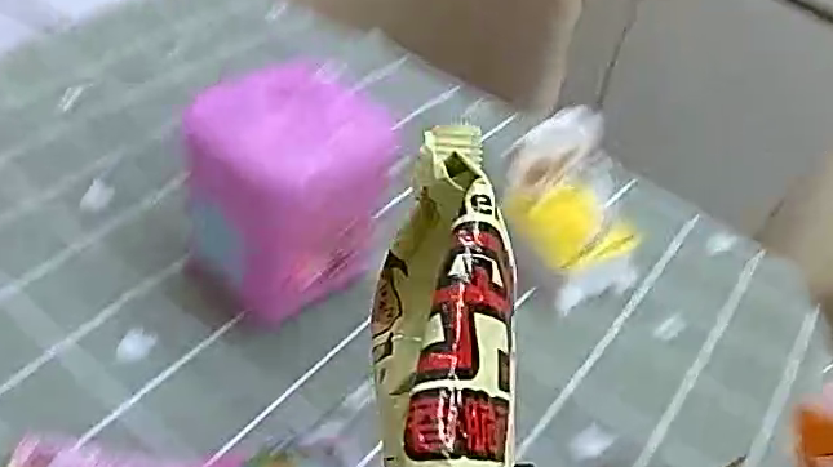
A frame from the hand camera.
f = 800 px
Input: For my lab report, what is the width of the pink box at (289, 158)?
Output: About 8.9 centimetres.
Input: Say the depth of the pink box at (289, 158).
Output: I'd estimate 30.5 centimetres.
